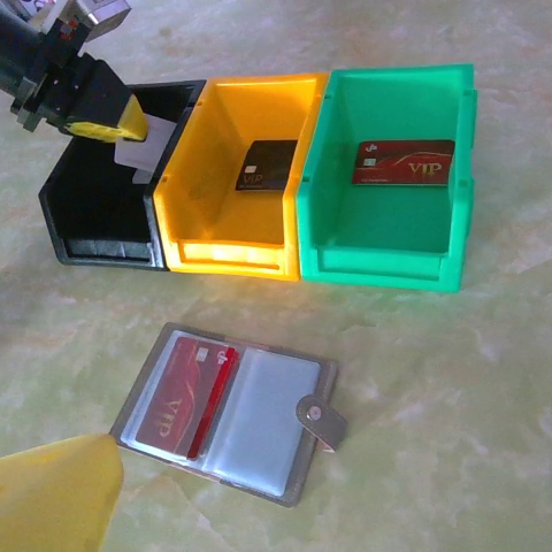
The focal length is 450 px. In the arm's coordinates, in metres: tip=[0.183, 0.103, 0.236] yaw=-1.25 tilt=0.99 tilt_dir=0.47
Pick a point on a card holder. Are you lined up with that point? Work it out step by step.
Card holder: pixel (224, 408)
Spot straight below the gripper: (421, 512)
Offset right in the picture ~ -0.136 m
Offset up in the picture ~ 0.072 m
Picture right, in the arm's axes = (cos(yaw), sin(yaw)) = (cos(-1.25), sin(-1.25)) = (0.315, -0.949)
Picture up, in the arm's axes = (-sin(yaw), cos(yaw)) = (0.949, 0.315)
Move = offset right * picture right + offset up * picture up = -0.136 * (0.315, -0.949) + 0.072 * (0.949, 0.315) = (0.025, 0.152) m
New position = tip + move = (0.183, 0.103) + (0.025, 0.152) = (0.208, 0.255) m
Distance to move = sqrt(0.025**2 + 0.152**2) = 0.154 m
Lined up (within 0.02 m)? 0.154 >= 0.02, so no
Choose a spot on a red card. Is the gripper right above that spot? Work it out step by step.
Red card: pixel (393, 161)
Spot straight below the gripper: (421, 512)
Offset right in the picture ~ 0.008 m, ignoring height (the point only appears left of the landing spot because of the viewpoint)
Offset up in the picture ~ 0.289 m
Picture right, in the arm's axes = (cos(yaw), sin(yaw)) = (cos(-1.25), sin(-1.25)) = (0.315, -0.949)
Picture up, in the arm's axes = (-sin(yaw), cos(yaw)) = (0.949, 0.315)
Move = offset right * picture right + offset up * picture up = 0.008 * (0.315, -0.949) + 0.289 * (0.949, 0.315) = (0.277, 0.083) m
New position = tip + move = (0.183, 0.103) + (0.277, 0.083) = (0.460, 0.186) m
Distance to move = sqrt(0.277**2 + 0.083**2) = 0.289 m
Lined up (within 0.02 m)? 0.289 >= 0.02, so no
